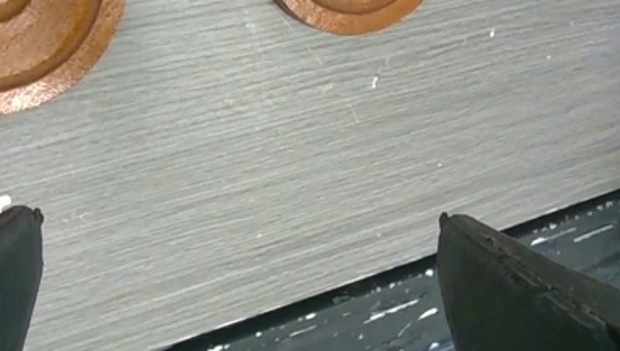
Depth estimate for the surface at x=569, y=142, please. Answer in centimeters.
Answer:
44.2 cm
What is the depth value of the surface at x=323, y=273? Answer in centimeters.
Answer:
37.8 cm
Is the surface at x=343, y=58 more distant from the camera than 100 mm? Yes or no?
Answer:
yes
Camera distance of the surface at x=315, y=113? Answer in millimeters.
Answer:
338 mm
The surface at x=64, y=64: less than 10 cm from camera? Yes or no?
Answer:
no
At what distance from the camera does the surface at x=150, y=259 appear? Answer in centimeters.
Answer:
32.0 cm
